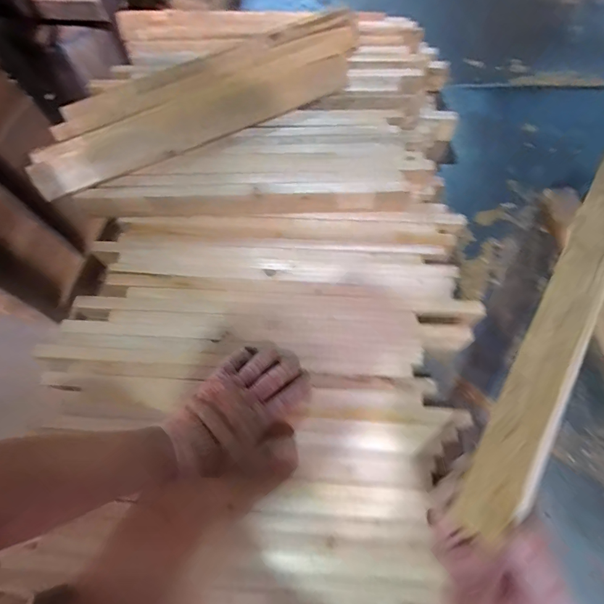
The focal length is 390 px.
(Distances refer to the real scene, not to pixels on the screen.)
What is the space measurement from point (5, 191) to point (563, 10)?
4.692 feet

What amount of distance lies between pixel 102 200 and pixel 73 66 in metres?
1.048

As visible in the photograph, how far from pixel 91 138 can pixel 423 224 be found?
50.9 centimetres

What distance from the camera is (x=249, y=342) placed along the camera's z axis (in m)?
0.522

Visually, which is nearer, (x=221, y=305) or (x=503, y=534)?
(x=503, y=534)

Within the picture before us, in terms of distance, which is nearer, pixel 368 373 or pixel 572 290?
pixel 572 290

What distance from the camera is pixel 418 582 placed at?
40.6 cm

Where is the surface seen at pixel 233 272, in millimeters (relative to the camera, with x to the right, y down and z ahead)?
(-101, -43, 571)

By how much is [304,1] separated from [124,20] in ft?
1.458

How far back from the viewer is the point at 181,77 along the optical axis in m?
0.607

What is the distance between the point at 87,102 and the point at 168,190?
6.95 inches

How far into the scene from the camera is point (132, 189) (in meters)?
0.587

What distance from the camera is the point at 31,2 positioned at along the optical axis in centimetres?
103.6

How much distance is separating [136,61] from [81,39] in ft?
2.463

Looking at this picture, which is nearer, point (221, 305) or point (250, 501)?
point (250, 501)

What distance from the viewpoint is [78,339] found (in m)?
0.539

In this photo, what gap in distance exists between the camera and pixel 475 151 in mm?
720

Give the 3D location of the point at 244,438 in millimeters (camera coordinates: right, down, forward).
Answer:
(-66, 157, 443)

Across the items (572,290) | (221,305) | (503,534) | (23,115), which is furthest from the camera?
(23,115)

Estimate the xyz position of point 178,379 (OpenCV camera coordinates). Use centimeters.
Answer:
(-16.3, 10.3, 51.3)

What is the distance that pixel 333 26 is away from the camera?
0.655 m

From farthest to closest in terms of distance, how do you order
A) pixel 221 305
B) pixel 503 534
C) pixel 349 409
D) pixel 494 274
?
1. pixel 494 274
2. pixel 221 305
3. pixel 349 409
4. pixel 503 534

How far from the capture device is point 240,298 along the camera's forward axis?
0.552 m
